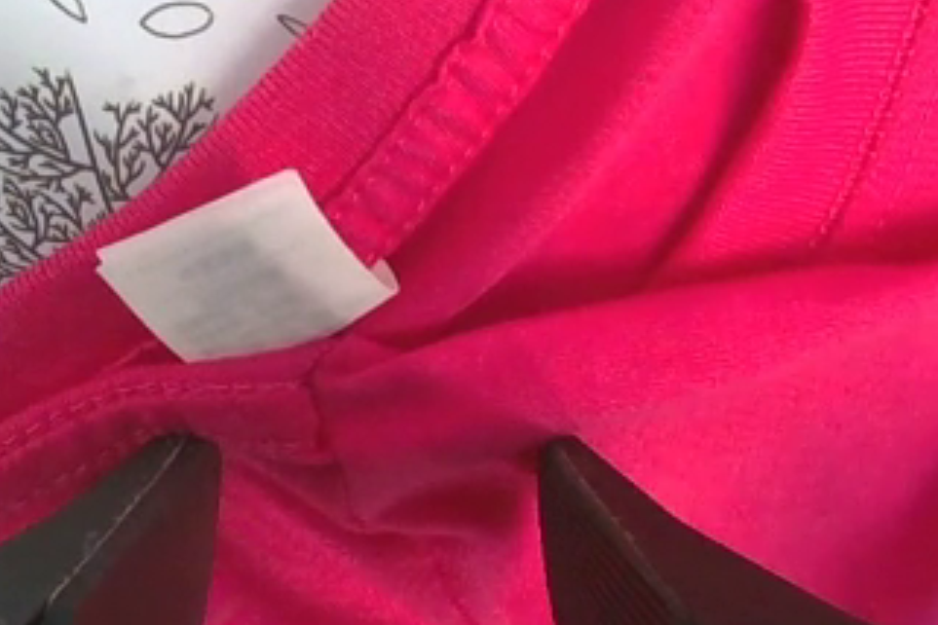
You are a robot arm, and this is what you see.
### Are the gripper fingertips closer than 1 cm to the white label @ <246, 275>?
no

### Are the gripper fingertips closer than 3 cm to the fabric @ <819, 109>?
no

